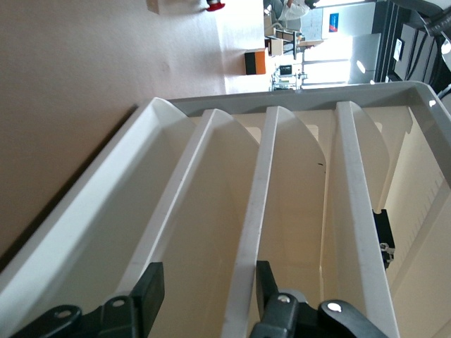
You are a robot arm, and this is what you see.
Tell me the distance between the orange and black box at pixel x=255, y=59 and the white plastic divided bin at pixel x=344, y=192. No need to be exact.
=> 0.80 meters.
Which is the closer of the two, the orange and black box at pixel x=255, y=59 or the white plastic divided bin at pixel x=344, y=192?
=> The white plastic divided bin.
